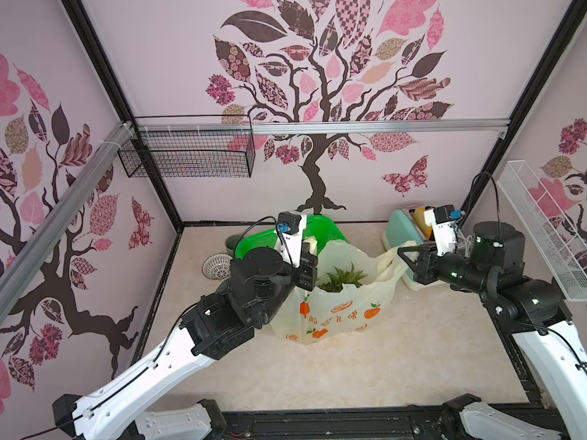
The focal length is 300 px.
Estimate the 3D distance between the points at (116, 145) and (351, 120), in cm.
69.5
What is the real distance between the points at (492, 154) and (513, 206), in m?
0.239
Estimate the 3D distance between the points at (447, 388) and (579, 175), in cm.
64.3
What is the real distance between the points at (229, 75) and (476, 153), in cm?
86.2
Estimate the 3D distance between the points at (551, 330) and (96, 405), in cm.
62.0
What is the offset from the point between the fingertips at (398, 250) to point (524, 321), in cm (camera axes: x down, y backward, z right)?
10.1, 22.3, 10.9
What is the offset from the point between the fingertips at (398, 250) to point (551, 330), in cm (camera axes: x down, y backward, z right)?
11.0, 23.8, 13.7
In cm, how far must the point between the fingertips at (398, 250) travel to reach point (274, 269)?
34.6
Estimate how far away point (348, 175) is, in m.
1.105
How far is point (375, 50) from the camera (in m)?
0.798
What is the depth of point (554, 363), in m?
0.401
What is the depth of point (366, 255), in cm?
76.0
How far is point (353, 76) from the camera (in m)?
0.847
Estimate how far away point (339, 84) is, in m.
0.861
